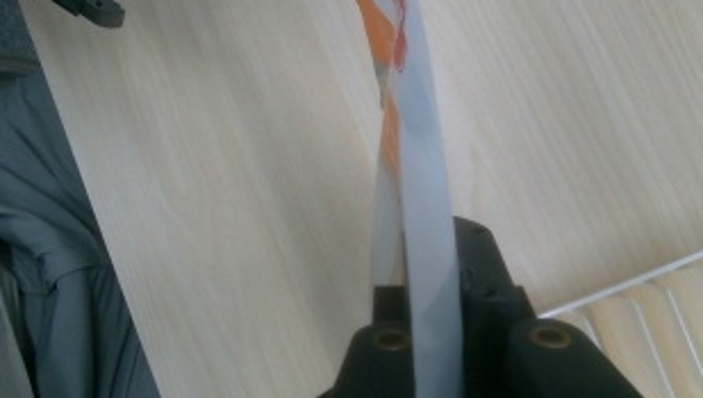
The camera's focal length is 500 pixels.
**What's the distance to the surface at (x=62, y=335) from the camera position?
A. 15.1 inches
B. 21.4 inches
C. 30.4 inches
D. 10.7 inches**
A. 15.1 inches

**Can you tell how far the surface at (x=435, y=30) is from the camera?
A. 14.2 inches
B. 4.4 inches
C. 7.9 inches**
A. 14.2 inches

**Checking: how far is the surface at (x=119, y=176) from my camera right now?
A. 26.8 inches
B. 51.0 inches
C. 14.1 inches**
C. 14.1 inches

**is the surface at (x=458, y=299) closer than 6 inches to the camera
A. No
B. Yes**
B. Yes

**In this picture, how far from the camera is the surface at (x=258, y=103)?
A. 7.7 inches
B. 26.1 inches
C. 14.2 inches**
C. 14.2 inches

